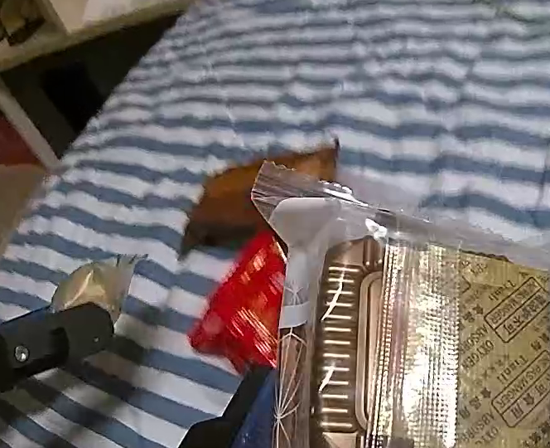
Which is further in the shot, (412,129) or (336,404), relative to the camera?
(412,129)

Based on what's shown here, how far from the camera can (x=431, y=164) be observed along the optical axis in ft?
0.741

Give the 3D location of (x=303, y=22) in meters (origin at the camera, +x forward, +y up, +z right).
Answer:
(0.346, 0.143, 0.015)

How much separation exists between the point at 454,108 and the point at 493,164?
0.043 m

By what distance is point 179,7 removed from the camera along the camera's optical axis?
52.7cm

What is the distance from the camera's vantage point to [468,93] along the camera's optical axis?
24.2 centimetres

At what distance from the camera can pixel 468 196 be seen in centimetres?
20.9

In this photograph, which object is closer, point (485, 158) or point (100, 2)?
point (485, 158)

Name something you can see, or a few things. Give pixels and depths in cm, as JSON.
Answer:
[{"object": "gold tray", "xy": [417, 353], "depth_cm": 8.2}, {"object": "blue-striped bedspread", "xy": [499, 95], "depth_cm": 23.3}]

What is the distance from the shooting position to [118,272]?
0.195 m

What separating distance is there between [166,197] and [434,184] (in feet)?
0.485

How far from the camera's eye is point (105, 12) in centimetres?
60.4

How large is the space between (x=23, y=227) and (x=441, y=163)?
27.9 centimetres

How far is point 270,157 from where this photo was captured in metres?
0.272

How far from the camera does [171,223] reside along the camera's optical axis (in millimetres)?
271

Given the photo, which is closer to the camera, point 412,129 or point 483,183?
point 483,183

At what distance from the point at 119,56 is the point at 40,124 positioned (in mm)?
349

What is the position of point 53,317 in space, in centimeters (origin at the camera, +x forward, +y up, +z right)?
(16.7, -3.1, -8.0)
